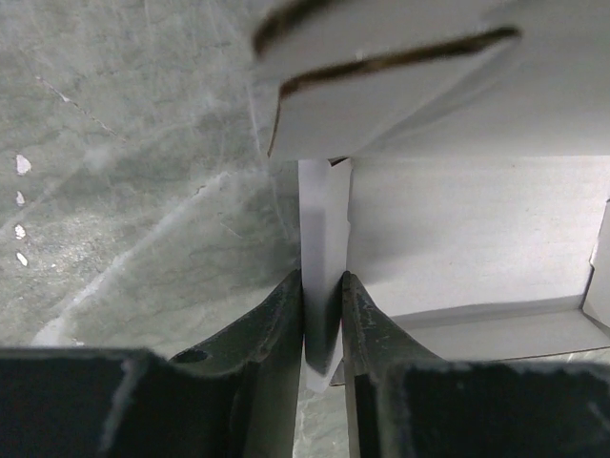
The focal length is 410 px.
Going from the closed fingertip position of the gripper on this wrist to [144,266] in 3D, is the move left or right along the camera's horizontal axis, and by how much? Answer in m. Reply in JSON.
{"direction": "left", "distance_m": 0.060}

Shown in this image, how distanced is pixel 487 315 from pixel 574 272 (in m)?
0.042

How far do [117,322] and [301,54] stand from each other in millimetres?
109

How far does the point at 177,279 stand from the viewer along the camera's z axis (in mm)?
147

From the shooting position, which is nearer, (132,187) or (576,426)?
(576,426)

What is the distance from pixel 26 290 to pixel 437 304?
14.5 centimetres

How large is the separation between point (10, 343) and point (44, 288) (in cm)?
2.4

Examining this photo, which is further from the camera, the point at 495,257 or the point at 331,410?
the point at 331,410

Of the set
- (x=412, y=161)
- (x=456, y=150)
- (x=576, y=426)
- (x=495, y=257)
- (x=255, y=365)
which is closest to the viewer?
(x=576, y=426)

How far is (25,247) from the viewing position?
13.1 centimetres

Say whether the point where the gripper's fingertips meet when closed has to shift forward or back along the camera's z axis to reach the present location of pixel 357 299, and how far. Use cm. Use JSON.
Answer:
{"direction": "back", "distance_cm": 3.8}

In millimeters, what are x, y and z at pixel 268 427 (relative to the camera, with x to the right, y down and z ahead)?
(-6, 34, 72)

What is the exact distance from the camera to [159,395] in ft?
0.125

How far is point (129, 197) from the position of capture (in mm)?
131

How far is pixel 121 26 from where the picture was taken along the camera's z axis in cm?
11.2

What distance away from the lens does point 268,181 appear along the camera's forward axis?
140 mm

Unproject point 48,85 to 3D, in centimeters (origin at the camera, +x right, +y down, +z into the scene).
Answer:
(-6.8, -3.8, 11.5)

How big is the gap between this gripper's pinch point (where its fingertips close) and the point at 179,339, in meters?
0.059

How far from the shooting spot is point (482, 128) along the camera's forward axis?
10.6cm

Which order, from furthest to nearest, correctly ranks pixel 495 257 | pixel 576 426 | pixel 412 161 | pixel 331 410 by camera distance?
pixel 331 410 > pixel 495 257 > pixel 412 161 > pixel 576 426

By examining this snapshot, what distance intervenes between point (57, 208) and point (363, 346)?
10.1 cm

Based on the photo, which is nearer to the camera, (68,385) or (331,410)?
(68,385)

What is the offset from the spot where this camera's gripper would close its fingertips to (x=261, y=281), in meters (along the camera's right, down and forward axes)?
(-0.023, 0.001, 0.006)

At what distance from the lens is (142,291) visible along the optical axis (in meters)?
0.146

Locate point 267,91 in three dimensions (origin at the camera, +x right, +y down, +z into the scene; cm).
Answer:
(-1.1, -4.2, 12.7)

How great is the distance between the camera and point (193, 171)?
5.21 inches

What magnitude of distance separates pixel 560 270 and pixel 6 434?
0.619 ft
